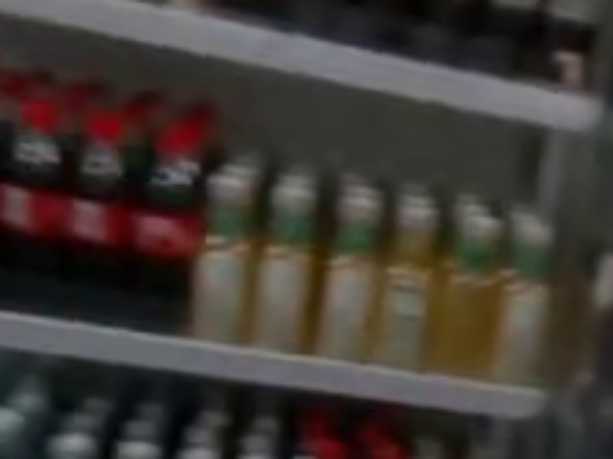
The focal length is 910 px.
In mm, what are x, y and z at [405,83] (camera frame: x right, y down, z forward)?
(116, -165, 1051)

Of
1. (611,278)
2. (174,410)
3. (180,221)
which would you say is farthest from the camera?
(174,410)

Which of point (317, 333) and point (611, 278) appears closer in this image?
point (611, 278)

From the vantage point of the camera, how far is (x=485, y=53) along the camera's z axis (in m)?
1.085

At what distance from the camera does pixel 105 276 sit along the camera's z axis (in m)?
1.116

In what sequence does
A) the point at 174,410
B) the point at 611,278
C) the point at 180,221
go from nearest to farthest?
the point at 611,278, the point at 180,221, the point at 174,410

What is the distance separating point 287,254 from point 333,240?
66 mm

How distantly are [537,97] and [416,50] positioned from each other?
5.96 inches

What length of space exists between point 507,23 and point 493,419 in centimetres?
56.6

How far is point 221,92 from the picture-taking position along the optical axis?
137.6 cm

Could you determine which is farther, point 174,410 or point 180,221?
point 174,410

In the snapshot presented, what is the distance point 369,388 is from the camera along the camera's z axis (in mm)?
1088

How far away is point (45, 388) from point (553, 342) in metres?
0.669

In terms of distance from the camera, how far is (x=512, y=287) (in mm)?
1094

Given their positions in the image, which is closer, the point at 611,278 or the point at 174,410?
the point at 611,278

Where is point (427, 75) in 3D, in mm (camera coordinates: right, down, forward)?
(140, -174, 1047)

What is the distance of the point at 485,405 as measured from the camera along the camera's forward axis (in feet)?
3.545

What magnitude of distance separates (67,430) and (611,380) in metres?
0.673

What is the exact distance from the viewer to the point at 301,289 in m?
1.099

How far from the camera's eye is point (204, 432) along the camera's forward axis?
1208 mm

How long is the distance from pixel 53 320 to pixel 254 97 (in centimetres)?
45.5

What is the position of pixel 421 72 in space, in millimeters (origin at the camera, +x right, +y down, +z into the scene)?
(134, -177, 1047)

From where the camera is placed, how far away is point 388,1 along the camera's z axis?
108.0cm
